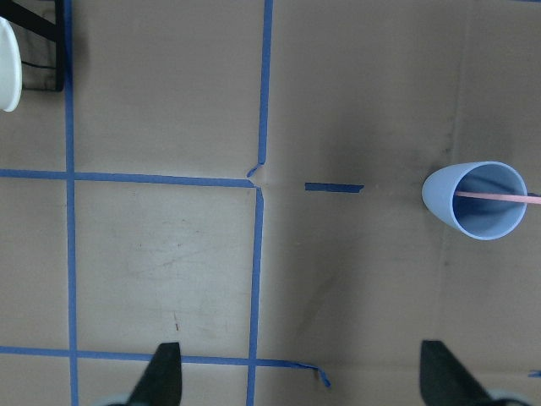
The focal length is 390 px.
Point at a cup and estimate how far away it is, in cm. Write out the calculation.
Location: (440, 195)
Opposite edges: (471, 162), (479, 239)
Size in pixels = sqrt((479 - 471)^2 + (239 - 162)^2) = 77 px
Physical size ≈ 7.9 cm
Depth = focal length * physical size / size in pixels = 390 * 7.9 / 77 = 40.0 cm
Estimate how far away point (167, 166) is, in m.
0.491
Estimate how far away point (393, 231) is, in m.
0.501
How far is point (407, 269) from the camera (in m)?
0.508
